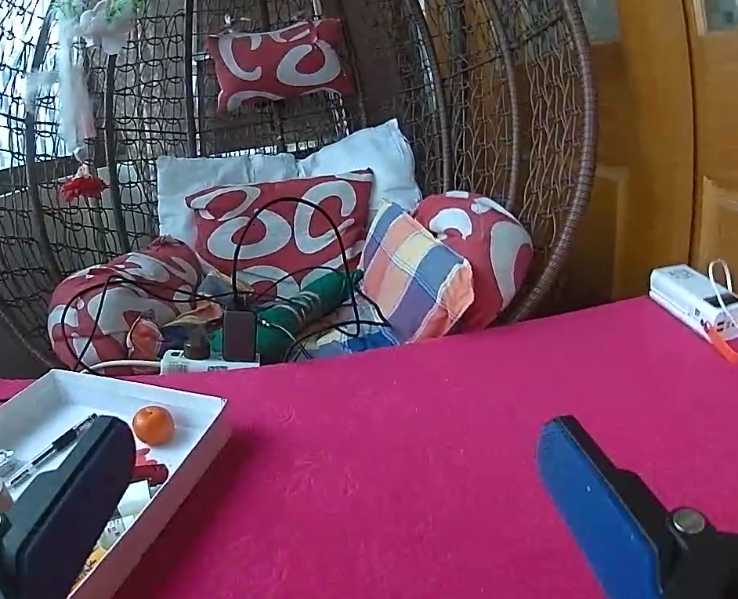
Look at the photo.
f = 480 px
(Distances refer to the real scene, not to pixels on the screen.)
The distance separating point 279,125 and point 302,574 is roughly 102 centimeters.
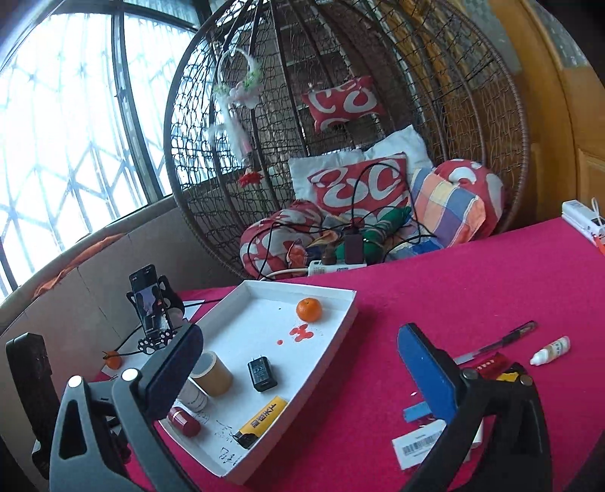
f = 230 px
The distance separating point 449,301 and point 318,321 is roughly 20 centimeters.
